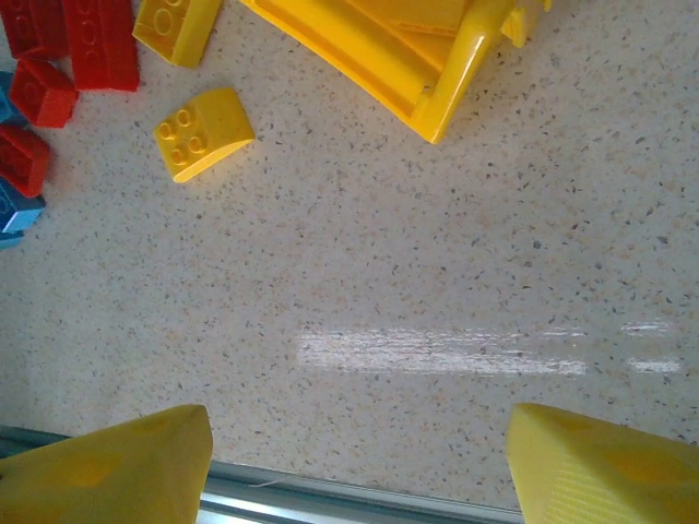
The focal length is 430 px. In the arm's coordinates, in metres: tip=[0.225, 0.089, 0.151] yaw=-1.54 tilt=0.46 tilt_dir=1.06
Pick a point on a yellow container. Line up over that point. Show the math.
Yellow container: pixel (404, 54)
Where the gripper would land: (462, 274)
Error right in the image ≈ -0.021 m
Error up in the image ≈ 0.100 m
Image right, in the arm's axes = (cos(yaw), sin(yaw)) = (cos(-1.54), sin(-1.54)) = (0.031, -1.000)
Image up, in the arm's axes = (-sin(yaw), cos(yaw)) = (1.000, 0.031)
Move = error right × image right + error up × image up = -0.021 × (0.031, -1.000) + 0.100 × (1.000, 0.031) = (0.099, 0.024) m
Goal = tip + move = (0.225, 0.089) + (0.099, 0.024) = (0.324, 0.113) m
Length of the move = √(0.099² + 0.024²) = 0.102 m
Already lined up (within 0.02 m)? 0.102 ≥ 0.02, so no
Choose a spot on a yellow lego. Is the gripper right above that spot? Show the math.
Yellow lego: pixel (202, 133)
Where the gripper would land: (462, 274)
Error right in the image ≈ -0.143 m
Error up in the image ≈ 0.074 m
Image right, in the arm's axes = (cos(yaw), sin(yaw)) = (cos(-1.54), sin(-1.54)) = (0.031, -1.000)
Image up, in the arm's axes = (-sin(yaw), cos(yaw)) = (1.000, 0.031)
Move = error right × image right + error up × image up = -0.143 × (0.031, -1.000) + 0.074 × (1.000, 0.031) = (0.070, 0.145) m
Goal = tip + move = (0.225, 0.089) + (0.070, 0.145) = (0.295, 0.234) m
Length of the move = √(0.070² + 0.145²) = 0.161 m
Lined up (within 0.02 m)? 0.161 ≥ 0.02, so no
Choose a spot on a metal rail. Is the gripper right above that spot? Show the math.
Metal rail: pixel (360, 504)
Where the gripper would land: (462, 274)
Error right in the image ≈ -0.062 m
Error up in the image ≈ -0.171 m
Image right, in the arm's axes = (cos(yaw), sin(yaw)) = (cos(-1.54), sin(-1.54)) = (0.031, -1.000)
Image up, in the arm's axes = (-sin(yaw), cos(yaw)) = (1.000, 0.031)
Move = error right × image right + error up × image up = -0.062 × (0.031, -1.000) + (-0.171) × (1.000, 0.031) = (-0.173, 0.057) m
Goal = tip + move = (0.225, 0.089) + (-0.173, 0.057) = (0.052, 0.146) m
Length of the move = √((-0.173)² + 0.057²) = 0.182 m
Lined up (within 0.02 m)? 0.182 ≥ 0.02, so no
